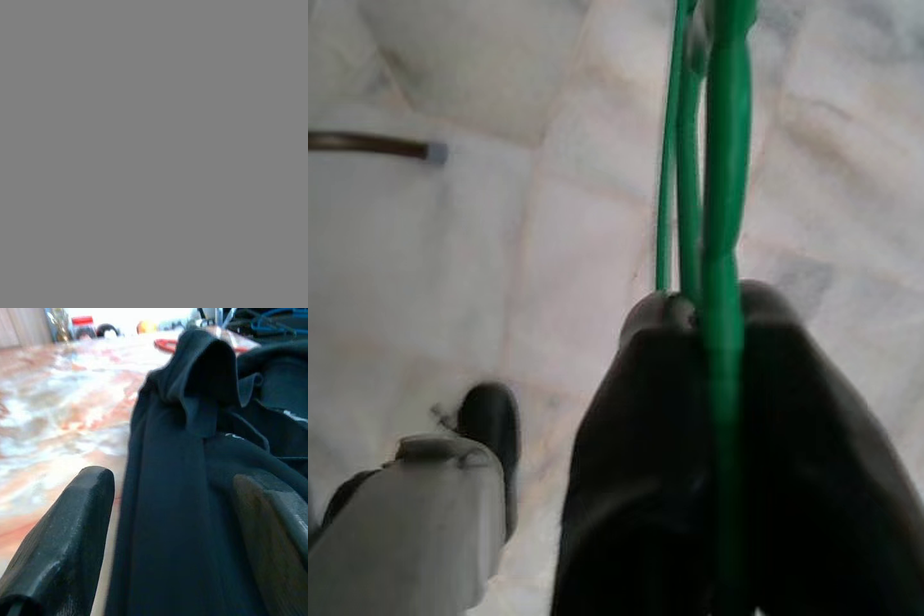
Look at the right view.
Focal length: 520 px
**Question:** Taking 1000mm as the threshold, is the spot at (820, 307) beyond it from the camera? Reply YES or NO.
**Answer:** NO

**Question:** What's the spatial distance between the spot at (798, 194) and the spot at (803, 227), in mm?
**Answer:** 44mm

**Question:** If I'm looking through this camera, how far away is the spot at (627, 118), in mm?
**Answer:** 652mm

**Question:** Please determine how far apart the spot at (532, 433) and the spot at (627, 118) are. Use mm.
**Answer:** 408mm

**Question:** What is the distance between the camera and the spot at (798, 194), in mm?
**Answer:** 677mm

